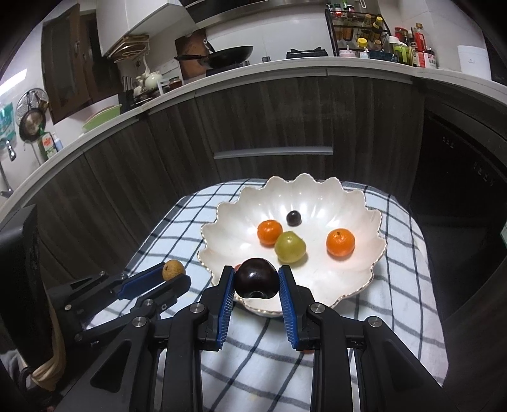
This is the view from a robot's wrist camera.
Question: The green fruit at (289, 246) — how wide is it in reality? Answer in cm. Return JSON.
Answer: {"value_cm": 4.5}

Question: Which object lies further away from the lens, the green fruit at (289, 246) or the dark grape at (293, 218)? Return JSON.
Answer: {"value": "dark grape"}

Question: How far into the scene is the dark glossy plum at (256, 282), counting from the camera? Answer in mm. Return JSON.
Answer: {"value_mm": 106}

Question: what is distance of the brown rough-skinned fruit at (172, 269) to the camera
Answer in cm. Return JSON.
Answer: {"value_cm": 15.2}

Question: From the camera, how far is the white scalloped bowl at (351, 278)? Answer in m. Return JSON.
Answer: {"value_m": 0.232}

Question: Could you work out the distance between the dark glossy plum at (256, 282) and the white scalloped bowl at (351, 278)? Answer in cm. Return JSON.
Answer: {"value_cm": 18.4}

